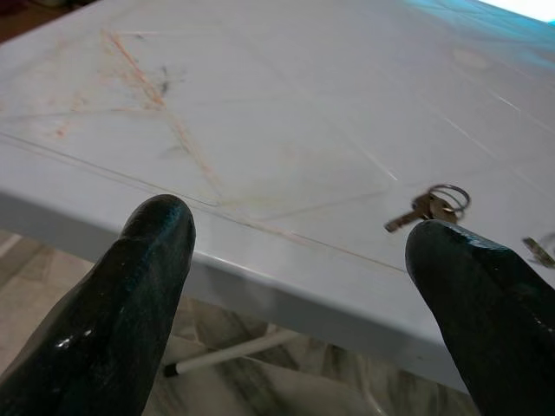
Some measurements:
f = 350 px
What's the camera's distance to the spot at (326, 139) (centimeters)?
About 26.8 cm.
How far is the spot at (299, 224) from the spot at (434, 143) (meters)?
About 0.157 m.
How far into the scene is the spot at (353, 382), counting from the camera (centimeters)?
About 87.2 cm.
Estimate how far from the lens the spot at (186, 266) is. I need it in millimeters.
About 101 mm.
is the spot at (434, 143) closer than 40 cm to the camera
Yes.
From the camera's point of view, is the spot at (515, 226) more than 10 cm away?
Yes.
